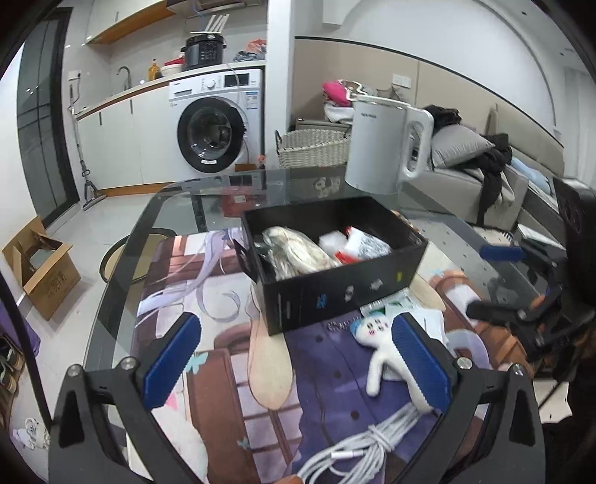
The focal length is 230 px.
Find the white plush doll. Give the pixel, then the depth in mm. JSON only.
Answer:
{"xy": [376, 346], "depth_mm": 176}

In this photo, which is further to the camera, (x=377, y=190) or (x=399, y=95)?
(x=399, y=95)

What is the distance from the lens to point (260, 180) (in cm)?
54.7

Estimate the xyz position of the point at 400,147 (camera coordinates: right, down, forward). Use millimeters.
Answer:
(229, -222, 434)

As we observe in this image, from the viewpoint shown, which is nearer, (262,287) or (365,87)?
(262,287)

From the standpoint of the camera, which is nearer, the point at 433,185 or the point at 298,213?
the point at 298,213

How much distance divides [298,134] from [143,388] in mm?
1406

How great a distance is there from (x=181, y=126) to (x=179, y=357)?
1.479m

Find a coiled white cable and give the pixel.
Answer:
(373, 439)

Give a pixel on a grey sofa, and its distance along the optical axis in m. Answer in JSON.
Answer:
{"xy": [466, 179], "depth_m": 1.099}

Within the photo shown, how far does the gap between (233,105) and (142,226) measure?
1.027 metres

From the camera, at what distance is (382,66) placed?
1310 millimetres

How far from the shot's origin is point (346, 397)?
0.157 m

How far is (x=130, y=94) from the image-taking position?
3.427ft

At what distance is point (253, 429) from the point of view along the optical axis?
13.3 cm

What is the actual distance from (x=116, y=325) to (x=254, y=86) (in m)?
1.315

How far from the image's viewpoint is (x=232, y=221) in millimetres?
378

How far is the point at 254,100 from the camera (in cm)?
110.0

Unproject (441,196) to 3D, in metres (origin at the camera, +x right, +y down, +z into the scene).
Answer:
(0.883, -0.311, 1.172)

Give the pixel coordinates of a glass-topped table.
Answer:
(149, 231)

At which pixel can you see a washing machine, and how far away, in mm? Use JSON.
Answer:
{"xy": [218, 123], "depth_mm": 1245}

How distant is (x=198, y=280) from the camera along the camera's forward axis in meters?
0.260

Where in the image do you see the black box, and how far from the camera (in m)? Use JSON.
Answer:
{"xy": [335, 290], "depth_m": 0.197}
